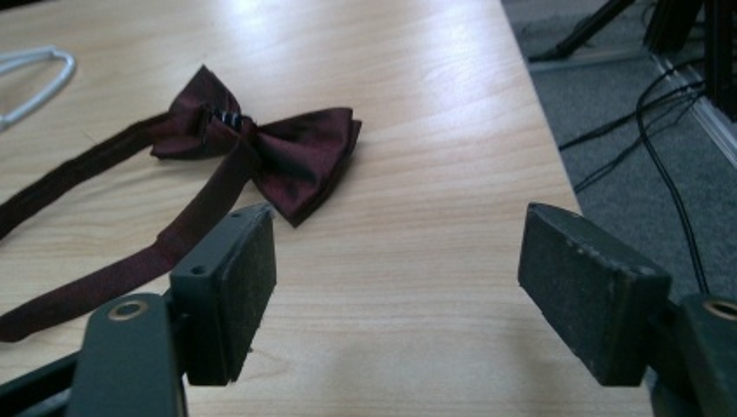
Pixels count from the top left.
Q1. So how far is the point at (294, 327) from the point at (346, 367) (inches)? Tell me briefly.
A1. ~1.0 inches

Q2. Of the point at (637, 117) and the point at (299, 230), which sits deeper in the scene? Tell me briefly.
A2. The point at (637, 117) is the more distant one.

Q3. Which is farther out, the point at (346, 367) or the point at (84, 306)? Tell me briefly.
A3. It's the point at (84, 306).

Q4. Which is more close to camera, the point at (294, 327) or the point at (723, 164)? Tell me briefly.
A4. That's the point at (294, 327).

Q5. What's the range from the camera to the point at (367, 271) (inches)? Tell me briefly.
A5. 5.5 inches from the camera.

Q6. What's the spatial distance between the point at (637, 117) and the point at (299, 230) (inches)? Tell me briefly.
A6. About 47.3 inches.

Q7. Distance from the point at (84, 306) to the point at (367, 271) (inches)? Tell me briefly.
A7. Close to 4.9 inches.

